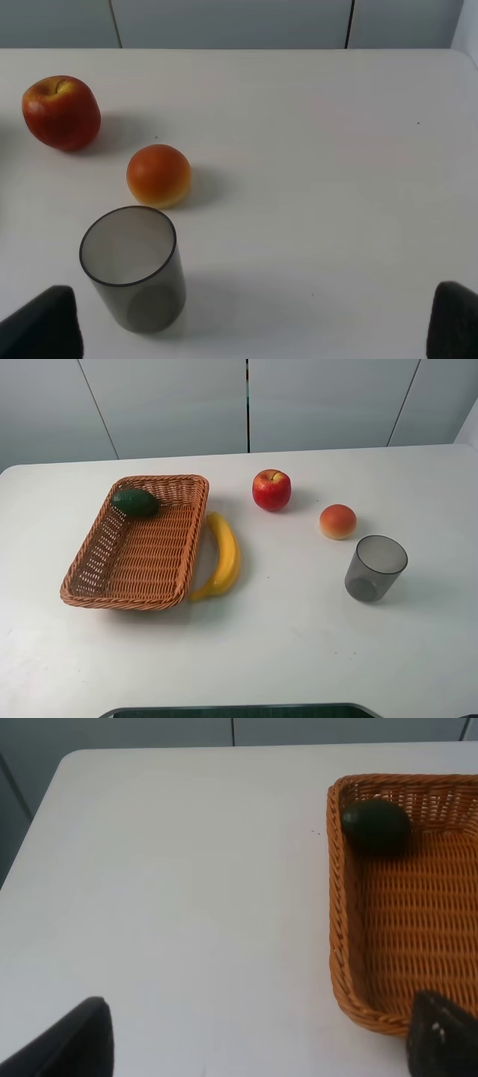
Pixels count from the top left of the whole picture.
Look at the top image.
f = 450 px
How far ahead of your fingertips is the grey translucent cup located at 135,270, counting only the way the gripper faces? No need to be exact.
about 0.24 metres
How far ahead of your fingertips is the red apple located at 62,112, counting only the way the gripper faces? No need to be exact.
about 0.37 metres
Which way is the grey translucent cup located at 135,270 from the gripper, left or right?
left
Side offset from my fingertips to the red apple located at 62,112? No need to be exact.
0.17 metres left
